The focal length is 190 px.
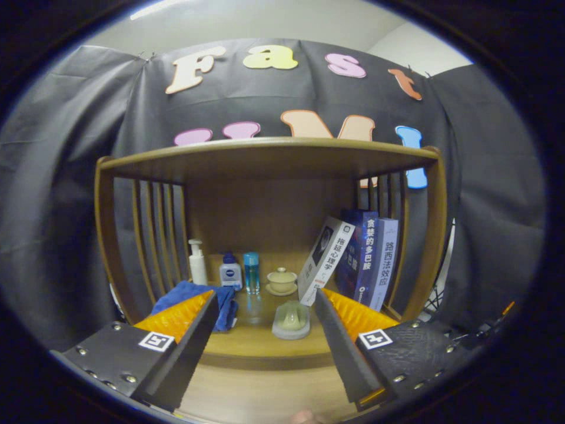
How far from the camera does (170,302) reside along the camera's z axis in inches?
12.07

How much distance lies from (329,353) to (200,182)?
565mm

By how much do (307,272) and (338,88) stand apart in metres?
0.79

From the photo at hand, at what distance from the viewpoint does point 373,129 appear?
0.61 m

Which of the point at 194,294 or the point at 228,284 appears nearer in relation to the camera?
the point at 194,294

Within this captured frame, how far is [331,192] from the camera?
56.8 centimetres

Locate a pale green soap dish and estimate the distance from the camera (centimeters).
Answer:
[292,320], 30.6 centimeters

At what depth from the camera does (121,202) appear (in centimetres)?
51.1

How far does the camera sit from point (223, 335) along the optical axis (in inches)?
11.39

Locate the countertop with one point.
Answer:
[253, 344]

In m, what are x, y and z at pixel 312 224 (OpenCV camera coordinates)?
(0.090, 0.040, 0.567)

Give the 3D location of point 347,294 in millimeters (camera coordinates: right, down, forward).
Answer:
(165, 231, 417)

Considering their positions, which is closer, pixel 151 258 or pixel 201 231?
pixel 151 258

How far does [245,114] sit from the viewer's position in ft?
1.90

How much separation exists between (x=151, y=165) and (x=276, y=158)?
199 mm

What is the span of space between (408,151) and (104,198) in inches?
18.41

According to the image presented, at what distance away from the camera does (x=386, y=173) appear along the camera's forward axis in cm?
38.9

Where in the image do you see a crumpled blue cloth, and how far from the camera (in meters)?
[226,303], 0.339 meters

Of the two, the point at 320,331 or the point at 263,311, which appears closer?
the point at 320,331

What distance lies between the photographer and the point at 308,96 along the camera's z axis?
1.934 feet
